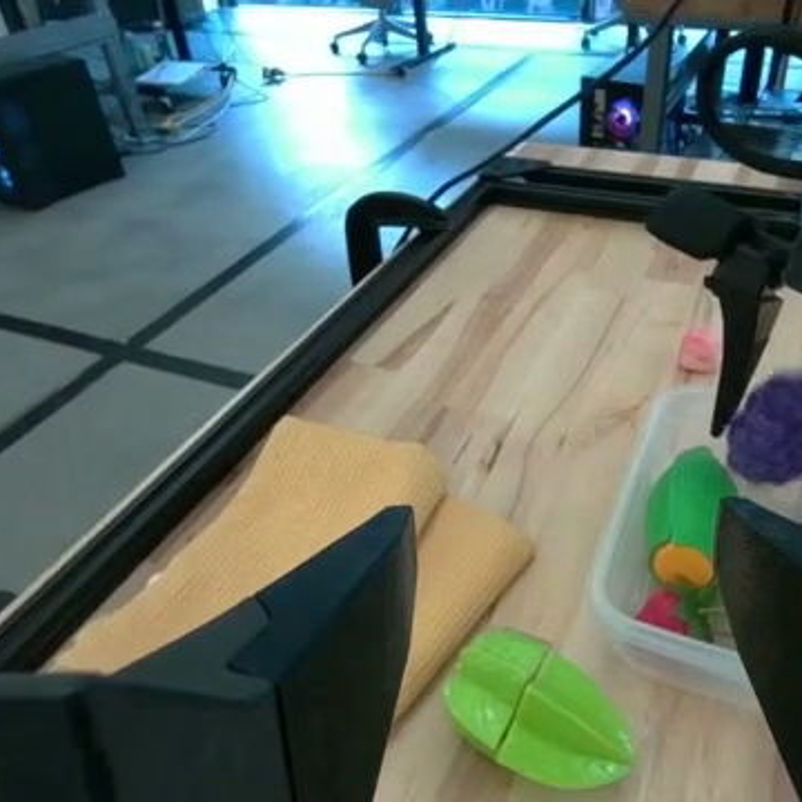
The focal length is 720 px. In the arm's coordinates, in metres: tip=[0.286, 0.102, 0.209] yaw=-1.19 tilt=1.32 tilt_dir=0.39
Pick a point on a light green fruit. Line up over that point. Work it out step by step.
Light green fruit: pixel (540, 702)
Spot straight below the gripper: below the image
Error right in the image ≈ 0.004 m
Error up in the image ≈ 0.087 m
Image right, in the arm's axes = (cos(yaw), sin(yaw)) = (cos(-1.19), sin(-1.19)) = (0.372, -0.928)
Image up, in the arm's axes = (-sin(yaw), cos(yaw)) = (0.928, 0.372)
Move = error right × image right + error up × image up = 0.004 × (0.372, -0.928) + 0.087 × (0.928, 0.372) = (0.082, 0.029) m
New position = tip + move = (0.286, 0.102) + (0.082, 0.029) = (0.368, 0.131) m
Distance to move = √(0.082² + 0.029²) = 0.087 m
Lined up before moving (within 0.02 m)? 0.087 ≥ 0.02, so no
